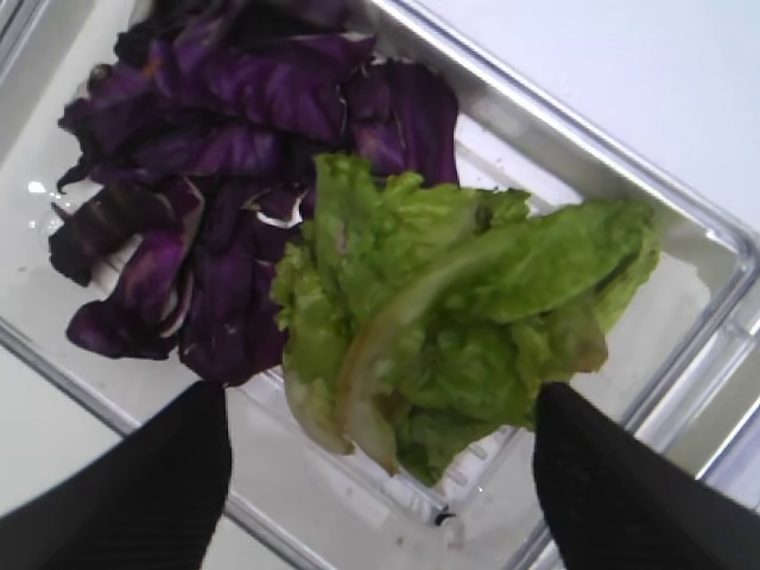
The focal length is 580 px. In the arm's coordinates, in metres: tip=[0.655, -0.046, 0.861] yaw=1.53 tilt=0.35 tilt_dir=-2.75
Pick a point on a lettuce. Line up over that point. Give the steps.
Lettuce: at (456, 315)
Going straight down, the gripper lands at: (407, 371)
Gap right in the picture ~ 0.014 m
Gap up in the picture ~ 0.017 m
Picture right, in the arm's axes = (cos(yaw), sin(yaw)) = (cos(1.53), sin(1.53)) = (0.041, 0.999)
Picture up, in the arm's axes = (-sin(yaw), cos(yaw)) = (-0.999, 0.041)
Move = gap right * picture right + gap up * picture up = 0.014 * (0.041, 0.999) + 0.017 * (-0.999, 0.041) = (-0.016, 0.015) m
New position = tip + move = (0.655, -0.046) + (-0.016, 0.015) = (0.639, -0.031) m
Length of the move = sqrt((-0.016)**2 + 0.015**2) = 0.022 m
Lined up before the move (within 0.02 m)? 0.022 >= 0.02, so no
